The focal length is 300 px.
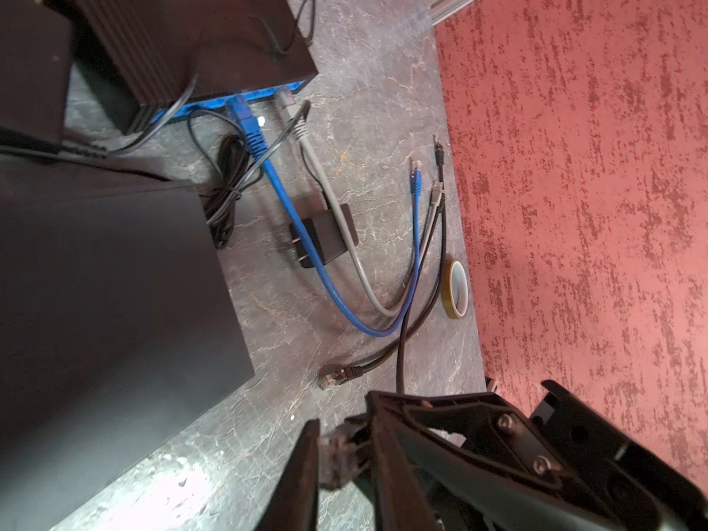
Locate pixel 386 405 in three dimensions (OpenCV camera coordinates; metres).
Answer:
(0.012, 0.048, 0.112)

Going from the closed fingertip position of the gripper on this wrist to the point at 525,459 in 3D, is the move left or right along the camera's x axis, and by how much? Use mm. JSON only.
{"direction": "right", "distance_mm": 71}

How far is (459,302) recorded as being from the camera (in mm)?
511

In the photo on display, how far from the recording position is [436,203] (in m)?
0.476

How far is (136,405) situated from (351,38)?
0.365 metres

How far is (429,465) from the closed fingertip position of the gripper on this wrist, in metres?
0.030

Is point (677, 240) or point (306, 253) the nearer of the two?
point (306, 253)

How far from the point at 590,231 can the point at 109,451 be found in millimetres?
666

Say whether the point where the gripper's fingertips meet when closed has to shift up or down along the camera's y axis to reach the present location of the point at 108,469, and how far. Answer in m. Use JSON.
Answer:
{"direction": "down", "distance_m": 0.022}

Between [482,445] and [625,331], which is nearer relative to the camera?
[482,445]

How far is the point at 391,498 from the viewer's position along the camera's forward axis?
0.208 ft

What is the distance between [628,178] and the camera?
493 millimetres

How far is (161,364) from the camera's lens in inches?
5.04

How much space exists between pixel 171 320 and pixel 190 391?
33 mm

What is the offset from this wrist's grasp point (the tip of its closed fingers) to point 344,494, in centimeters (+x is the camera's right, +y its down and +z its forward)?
(-0.5, 12.8, 15.6)

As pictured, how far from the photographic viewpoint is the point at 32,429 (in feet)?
0.314

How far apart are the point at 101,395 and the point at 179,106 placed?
0.121 m

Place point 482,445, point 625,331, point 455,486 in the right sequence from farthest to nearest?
1. point 625,331
2. point 482,445
3. point 455,486

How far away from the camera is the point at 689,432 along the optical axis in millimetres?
505

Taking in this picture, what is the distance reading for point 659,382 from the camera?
0.514 metres

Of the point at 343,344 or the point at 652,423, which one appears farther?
the point at 652,423

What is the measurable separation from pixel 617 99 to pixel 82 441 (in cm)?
71.1

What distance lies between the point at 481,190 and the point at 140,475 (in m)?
0.645

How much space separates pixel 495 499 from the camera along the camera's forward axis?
0.318 ft

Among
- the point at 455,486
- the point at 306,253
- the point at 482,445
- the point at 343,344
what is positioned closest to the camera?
the point at 455,486

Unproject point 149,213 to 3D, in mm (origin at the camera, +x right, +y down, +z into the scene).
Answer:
(-91, -22, 129)

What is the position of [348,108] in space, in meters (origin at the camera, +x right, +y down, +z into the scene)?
(-0.006, -0.154, 0.312)
